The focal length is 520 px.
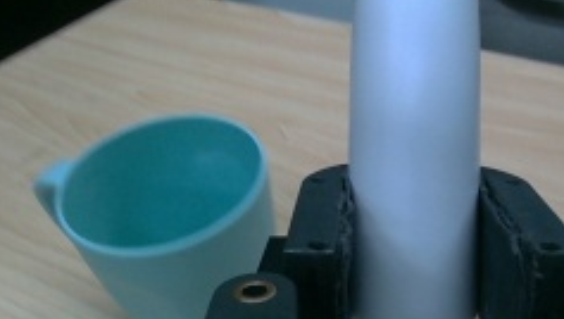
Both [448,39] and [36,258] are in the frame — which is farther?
[36,258]

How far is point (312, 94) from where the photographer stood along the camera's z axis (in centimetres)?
43.9

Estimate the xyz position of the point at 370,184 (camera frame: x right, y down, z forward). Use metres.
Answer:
(0.016, 0.004, 0.089)

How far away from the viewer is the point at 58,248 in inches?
13.58

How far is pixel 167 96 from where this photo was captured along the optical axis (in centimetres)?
46.3

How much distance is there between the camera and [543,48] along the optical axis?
1457 millimetres

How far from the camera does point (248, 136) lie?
24.1 centimetres

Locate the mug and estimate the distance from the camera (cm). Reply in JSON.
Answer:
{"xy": [165, 217], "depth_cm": 28.2}

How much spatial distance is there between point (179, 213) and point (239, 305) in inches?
8.74

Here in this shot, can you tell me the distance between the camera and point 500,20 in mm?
1610

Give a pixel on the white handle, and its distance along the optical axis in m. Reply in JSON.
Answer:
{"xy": [415, 177], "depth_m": 0.085}

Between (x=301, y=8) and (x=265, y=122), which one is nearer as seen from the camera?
(x=265, y=122)

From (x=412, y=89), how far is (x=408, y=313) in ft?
0.12

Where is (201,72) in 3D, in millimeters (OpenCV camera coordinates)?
(-70, -78, 487)

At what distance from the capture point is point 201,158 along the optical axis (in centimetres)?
26.8

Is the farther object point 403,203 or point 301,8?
point 301,8

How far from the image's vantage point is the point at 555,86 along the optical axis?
0.41 m

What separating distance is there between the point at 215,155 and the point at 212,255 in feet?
0.23

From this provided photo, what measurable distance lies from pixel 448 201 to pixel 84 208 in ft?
0.63
